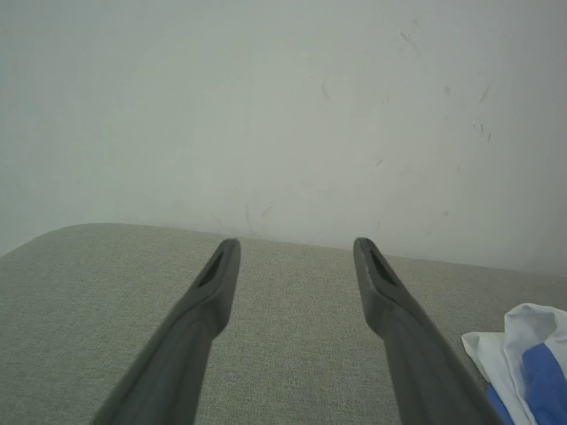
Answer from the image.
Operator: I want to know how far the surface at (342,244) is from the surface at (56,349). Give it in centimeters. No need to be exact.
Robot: That's roughly 45 cm.
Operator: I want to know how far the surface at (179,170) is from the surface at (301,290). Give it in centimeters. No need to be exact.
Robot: That's roughly 35 cm.
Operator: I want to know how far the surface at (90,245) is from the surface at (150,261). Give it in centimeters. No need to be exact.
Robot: That's roughly 10 cm.
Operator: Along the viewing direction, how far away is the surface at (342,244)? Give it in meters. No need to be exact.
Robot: Depth: 0.58 m.
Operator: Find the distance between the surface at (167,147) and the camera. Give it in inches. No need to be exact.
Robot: The camera is 21 in from the surface at (167,147).
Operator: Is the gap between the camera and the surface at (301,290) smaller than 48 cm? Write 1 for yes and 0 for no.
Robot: 1
